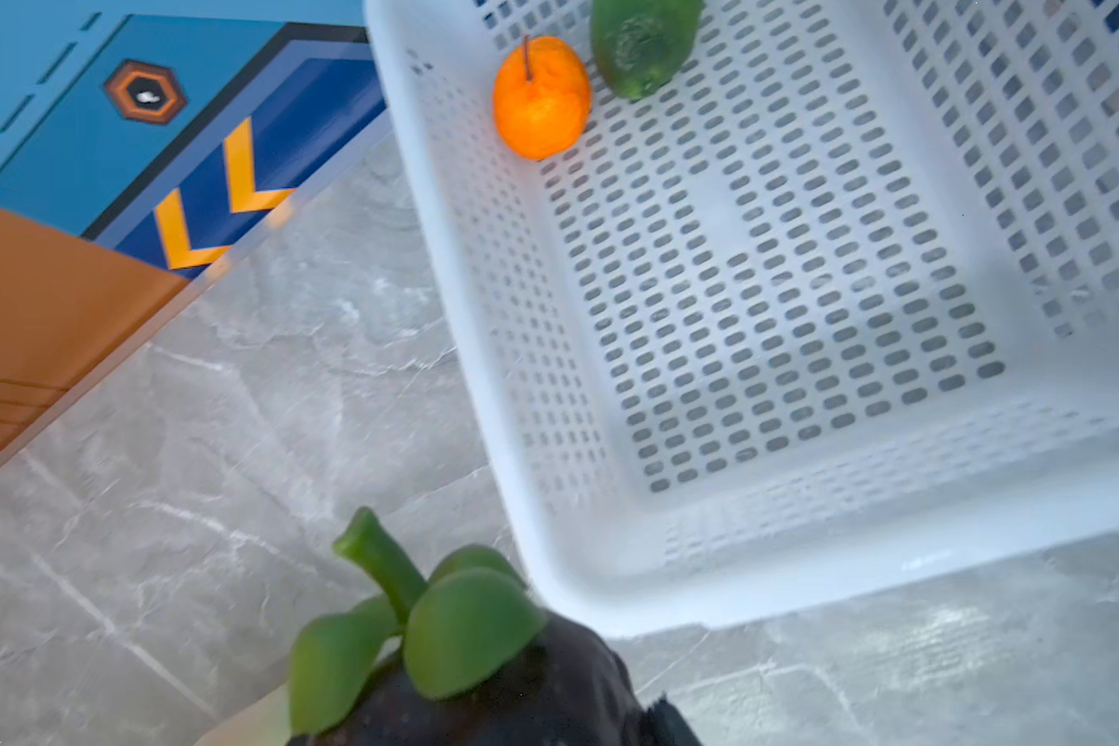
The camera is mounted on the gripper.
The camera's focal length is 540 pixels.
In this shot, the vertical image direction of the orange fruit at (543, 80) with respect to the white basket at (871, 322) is up.
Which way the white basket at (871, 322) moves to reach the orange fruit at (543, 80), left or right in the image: left.
